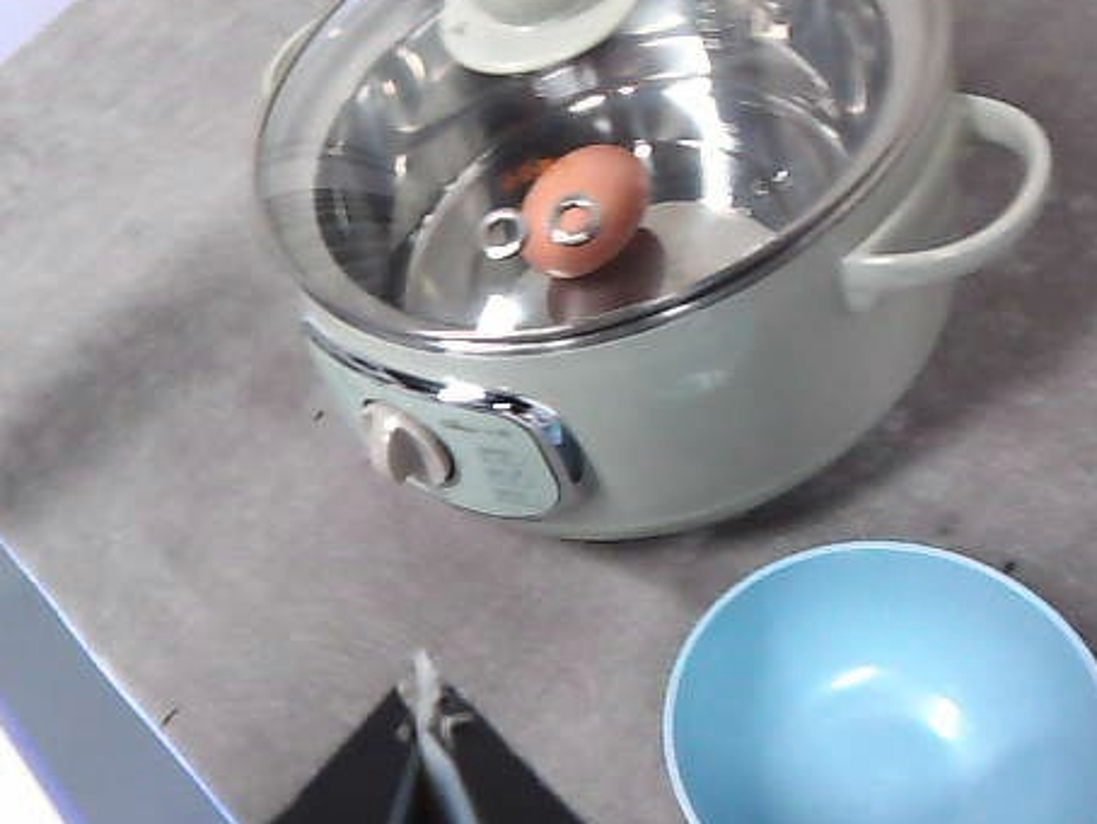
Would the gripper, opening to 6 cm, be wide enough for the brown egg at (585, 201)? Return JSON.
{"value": true}
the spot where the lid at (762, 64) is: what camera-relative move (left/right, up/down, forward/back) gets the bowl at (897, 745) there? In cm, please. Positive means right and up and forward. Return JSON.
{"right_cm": -2.2, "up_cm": 24.6, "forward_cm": 7.0}
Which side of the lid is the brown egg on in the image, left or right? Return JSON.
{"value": "left"}
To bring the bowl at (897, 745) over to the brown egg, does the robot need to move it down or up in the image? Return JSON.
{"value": "up"}
